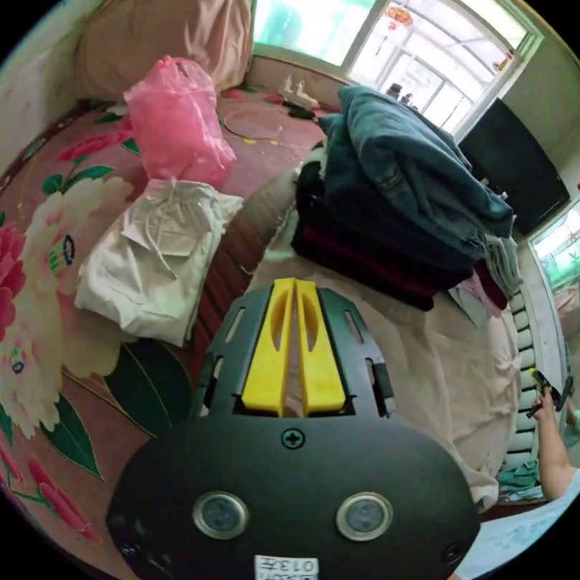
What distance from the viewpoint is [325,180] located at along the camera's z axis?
0.776 ft

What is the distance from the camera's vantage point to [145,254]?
1.122ft

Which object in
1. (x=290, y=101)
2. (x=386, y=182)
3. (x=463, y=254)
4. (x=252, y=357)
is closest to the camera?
(x=252, y=357)

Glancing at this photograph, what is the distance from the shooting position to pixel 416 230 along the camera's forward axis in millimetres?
244

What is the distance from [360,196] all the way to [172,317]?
0.323m

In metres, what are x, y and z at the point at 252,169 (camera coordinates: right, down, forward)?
(-0.121, -0.382, 0.567)

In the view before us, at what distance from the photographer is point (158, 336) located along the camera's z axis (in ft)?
0.967

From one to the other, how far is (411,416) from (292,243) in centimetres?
39.0

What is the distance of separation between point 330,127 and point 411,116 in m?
0.147

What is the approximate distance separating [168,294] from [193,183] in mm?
254

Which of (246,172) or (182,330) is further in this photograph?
(246,172)

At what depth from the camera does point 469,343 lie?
1.432 ft

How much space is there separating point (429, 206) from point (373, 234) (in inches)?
3.51

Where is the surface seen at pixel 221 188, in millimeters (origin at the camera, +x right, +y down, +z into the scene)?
(-192, -277, 497)

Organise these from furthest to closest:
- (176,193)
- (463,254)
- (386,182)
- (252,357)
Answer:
(176,193), (463,254), (386,182), (252,357)

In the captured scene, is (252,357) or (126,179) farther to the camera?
(126,179)

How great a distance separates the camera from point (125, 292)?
300 millimetres

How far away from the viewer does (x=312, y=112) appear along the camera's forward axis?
884 mm

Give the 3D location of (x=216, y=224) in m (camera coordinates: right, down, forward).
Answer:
(-0.149, -0.131, 0.381)

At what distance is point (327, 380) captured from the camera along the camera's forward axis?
7.0 centimetres

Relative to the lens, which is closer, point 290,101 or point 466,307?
point 466,307

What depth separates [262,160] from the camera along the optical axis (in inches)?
23.65

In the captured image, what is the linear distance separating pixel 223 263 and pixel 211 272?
0.087 feet
